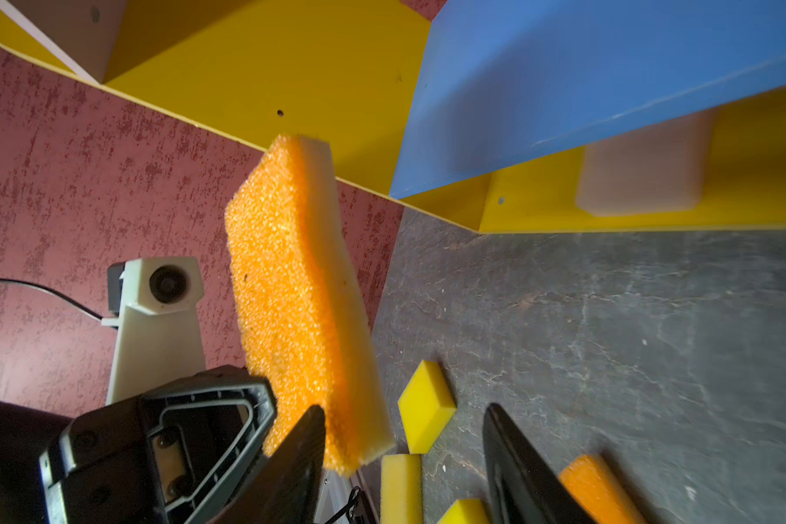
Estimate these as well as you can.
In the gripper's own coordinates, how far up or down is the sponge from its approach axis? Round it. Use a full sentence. Viewed through the wrist-mounted camera, the sponge is displaced vertically from the gripper's boresight by 1 inch up.
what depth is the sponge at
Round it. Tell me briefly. The sponge appears at a camera distance of 4 inches.
